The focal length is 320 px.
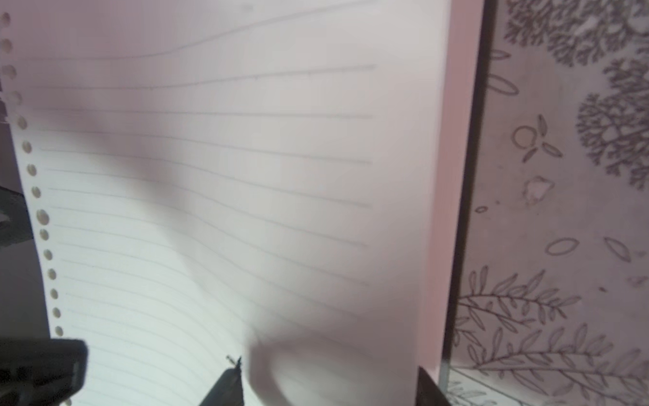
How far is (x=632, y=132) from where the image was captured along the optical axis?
7.9 centimetres

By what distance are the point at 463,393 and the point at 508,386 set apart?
0.014 meters

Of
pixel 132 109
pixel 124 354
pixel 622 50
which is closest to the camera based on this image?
pixel 622 50

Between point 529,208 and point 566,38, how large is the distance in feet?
0.131

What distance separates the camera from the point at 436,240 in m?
0.098

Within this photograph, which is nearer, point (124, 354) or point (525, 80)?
point (525, 80)

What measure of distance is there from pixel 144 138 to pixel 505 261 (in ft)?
0.389

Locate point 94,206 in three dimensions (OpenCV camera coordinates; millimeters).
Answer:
(-88, 1, 124)

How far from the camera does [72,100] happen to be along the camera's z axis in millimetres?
121

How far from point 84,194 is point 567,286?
165 mm

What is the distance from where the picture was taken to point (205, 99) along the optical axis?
0.089 meters

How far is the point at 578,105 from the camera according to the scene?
0.269 feet

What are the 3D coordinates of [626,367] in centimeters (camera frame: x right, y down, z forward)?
(8.3, 4.2, 8.9)

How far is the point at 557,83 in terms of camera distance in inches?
3.25

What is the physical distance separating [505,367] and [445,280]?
31 mm

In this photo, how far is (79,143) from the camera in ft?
0.400

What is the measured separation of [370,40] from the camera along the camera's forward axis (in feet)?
0.232

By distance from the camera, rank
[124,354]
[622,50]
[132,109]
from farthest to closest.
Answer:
[124,354]
[132,109]
[622,50]

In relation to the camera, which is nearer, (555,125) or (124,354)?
(555,125)

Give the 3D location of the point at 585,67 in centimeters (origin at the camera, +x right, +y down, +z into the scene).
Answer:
(6.4, -3.1, 8.0)

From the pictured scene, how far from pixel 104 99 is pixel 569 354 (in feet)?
0.549

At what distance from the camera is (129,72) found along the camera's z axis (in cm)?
11.0

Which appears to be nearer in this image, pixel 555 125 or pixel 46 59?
pixel 555 125
